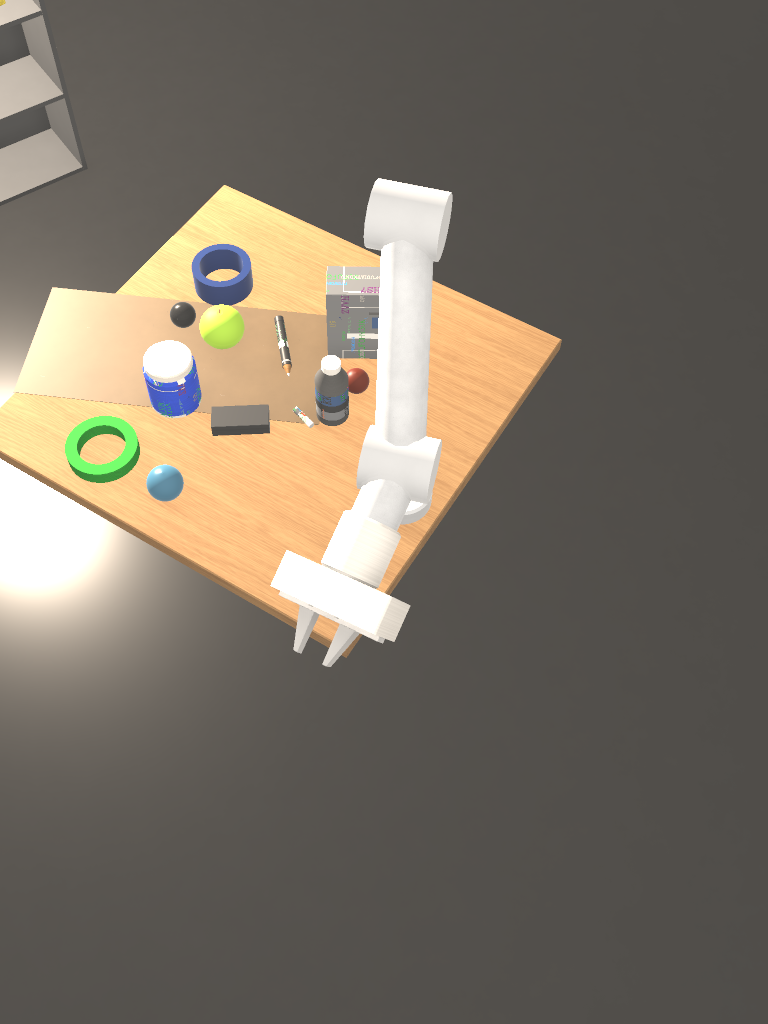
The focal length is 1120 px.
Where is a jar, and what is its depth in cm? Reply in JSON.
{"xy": [171, 379], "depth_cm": 174.0}
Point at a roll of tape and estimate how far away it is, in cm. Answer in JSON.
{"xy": [109, 468], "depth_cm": 174.3}
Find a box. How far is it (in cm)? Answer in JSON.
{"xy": [352, 311], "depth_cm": 179.8}
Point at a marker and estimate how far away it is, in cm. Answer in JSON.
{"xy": [283, 344], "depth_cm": 189.1}
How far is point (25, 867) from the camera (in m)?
2.061
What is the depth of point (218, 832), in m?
2.102
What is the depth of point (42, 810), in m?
2.117
